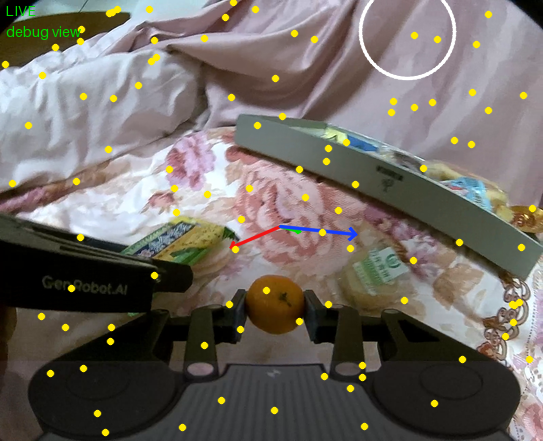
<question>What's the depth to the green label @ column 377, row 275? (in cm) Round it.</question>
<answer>The estimated depth of the green label @ column 377, row 275 from the camera is 18 cm.</answer>
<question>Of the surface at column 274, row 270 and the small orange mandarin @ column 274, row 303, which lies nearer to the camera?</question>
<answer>Depth-wise, of the surface at column 274, row 270 and the small orange mandarin @ column 274, row 303, the nearer is the small orange mandarin @ column 274, row 303.</answer>
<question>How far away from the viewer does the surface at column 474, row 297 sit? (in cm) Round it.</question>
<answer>From the look of it, the surface at column 474, row 297 is 17 cm from the camera.</answer>
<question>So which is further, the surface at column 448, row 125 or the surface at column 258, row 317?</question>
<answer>In terms of distance to the camera, between the surface at column 448, row 125 and the surface at column 258, row 317 the larger belongs to the surface at column 448, row 125.</answer>
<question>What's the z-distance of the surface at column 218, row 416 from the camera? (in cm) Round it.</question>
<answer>The surface at column 218, row 416 is at a depth of 4 cm.</answer>
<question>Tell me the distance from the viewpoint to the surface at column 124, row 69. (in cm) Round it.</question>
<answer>Along the camera's viewing axis, the surface at column 124, row 69 is 25 cm out.</answer>
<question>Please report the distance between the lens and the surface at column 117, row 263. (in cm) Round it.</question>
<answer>The distance between the lens and the surface at column 117, row 263 is 7 cm.</answer>
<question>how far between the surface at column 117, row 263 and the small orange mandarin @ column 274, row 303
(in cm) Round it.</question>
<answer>The straight-line distance between the surface at column 117, row 263 and the small orange mandarin @ column 274, row 303 is 7 cm.</answer>
